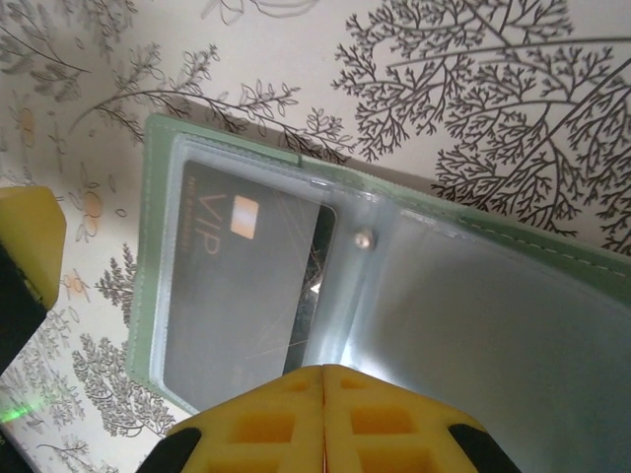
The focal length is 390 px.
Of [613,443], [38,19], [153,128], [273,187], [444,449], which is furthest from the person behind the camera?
[38,19]

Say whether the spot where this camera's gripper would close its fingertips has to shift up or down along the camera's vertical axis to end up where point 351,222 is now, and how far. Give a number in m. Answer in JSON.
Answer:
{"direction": "up", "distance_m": 0.039}

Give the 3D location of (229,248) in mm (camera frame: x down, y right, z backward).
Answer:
(4, -28, -122)

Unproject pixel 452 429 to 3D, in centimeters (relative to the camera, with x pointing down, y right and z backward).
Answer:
(3.1, 2.2, -6.2)

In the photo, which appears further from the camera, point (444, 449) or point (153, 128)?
point (153, 128)

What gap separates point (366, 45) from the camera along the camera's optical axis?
9.4 cm

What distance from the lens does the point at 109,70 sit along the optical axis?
0.142 metres

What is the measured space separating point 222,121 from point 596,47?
0.096 m

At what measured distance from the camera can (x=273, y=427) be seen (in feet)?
0.236

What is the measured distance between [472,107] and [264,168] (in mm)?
57

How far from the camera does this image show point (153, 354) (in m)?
0.156

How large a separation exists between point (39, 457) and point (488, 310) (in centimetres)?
28.6

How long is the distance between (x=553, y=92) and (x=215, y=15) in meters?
0.094

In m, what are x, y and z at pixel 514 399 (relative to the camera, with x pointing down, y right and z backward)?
(0.036, 0.043, -0.084)

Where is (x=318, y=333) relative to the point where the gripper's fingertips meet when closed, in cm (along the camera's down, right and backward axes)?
(-0.8, -0.1, -1.5)

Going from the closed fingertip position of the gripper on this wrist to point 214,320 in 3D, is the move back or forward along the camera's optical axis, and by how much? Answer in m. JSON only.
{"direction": "forward", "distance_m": 0.037}

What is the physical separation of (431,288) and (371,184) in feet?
0.096

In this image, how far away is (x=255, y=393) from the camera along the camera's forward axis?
2.96 inches

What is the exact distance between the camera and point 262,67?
0.359 feet

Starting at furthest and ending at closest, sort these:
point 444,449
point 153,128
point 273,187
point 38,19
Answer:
point 38,19 > point 153,128 > point 273,187 > point 444,449

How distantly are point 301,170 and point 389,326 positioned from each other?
0.047 meters

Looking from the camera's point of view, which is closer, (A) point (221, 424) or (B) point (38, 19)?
(A) point (221, 424)

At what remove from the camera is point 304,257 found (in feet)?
0.349

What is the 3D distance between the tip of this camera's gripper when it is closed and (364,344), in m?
0.015

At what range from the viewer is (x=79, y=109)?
15.6cm

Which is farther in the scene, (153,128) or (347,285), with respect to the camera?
(153,128)

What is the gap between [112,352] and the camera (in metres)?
0.174
